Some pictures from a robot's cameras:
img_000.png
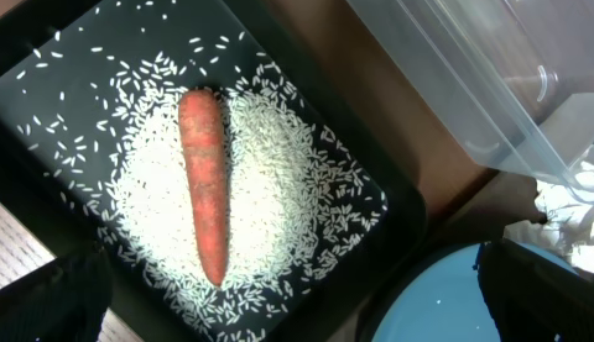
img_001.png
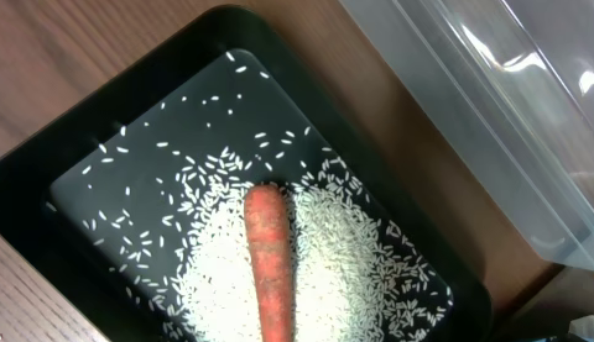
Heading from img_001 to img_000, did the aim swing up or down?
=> down
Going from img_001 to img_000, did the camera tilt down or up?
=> down
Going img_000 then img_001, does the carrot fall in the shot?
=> yes
